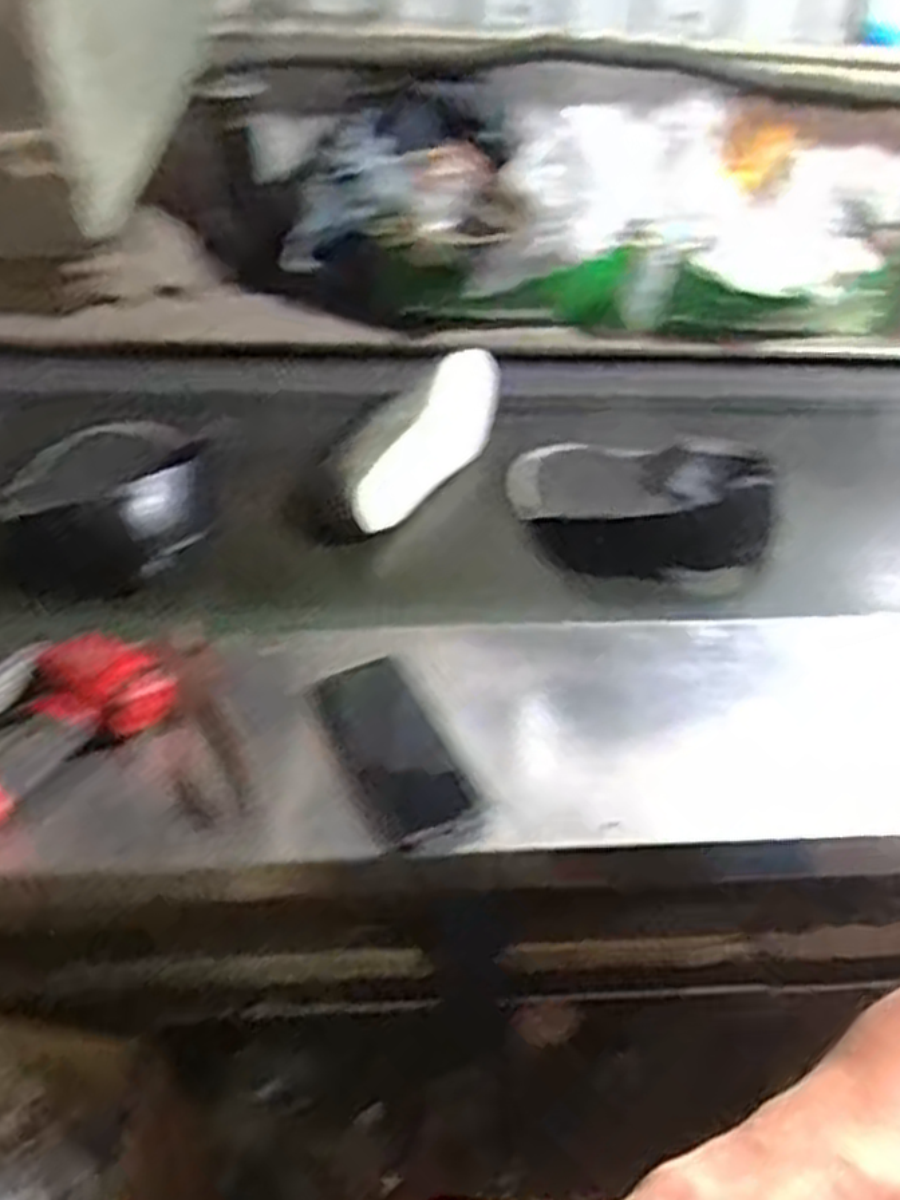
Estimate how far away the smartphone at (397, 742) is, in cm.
83.5
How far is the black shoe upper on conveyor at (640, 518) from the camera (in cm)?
112.5
